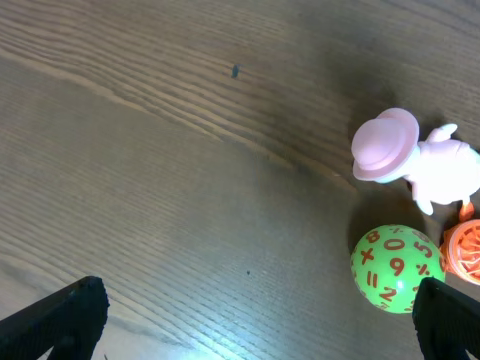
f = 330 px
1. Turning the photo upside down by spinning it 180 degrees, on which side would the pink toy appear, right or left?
left
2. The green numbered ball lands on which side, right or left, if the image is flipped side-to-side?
left
